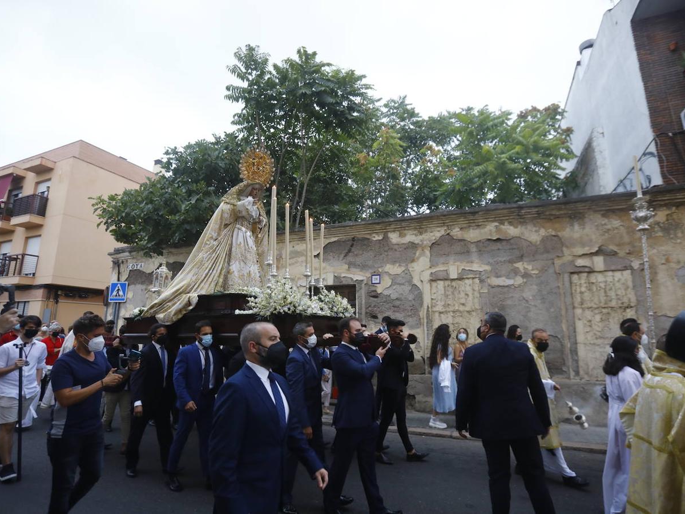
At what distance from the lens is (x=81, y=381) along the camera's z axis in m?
3.34

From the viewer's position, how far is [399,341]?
4.64m

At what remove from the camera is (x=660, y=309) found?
6757 mm

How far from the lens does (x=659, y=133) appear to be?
10.3 metres

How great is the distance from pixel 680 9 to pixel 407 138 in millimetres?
10321

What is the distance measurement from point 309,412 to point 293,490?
2.59ft

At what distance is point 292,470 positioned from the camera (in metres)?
4.01

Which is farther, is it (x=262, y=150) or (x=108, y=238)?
(x=108, y=238)

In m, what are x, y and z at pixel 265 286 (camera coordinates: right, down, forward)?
(-0.94, 0.36, 5.13)

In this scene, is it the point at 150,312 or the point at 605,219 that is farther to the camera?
the point at 605,219

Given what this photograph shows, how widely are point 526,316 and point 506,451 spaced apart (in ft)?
15.6

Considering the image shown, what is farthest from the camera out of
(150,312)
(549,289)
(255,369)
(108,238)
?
(108,238)

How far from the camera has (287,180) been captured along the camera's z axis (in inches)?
520

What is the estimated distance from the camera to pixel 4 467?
462 cm

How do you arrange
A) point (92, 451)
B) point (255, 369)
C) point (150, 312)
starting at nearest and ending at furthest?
point (255, 369) → point (92, 451) → point (150, 312)

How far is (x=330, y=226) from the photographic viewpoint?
9.22 m

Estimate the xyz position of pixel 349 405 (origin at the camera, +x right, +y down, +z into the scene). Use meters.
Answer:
(0.07, 1.34, 3.76)

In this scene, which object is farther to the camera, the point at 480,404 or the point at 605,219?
the point at 605,219

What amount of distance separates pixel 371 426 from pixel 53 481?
8.22 ft

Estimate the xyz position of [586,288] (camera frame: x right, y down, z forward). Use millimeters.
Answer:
(4311, 546, 7204)

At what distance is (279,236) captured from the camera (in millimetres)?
9962

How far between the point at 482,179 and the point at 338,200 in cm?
474

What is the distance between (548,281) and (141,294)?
10358mm
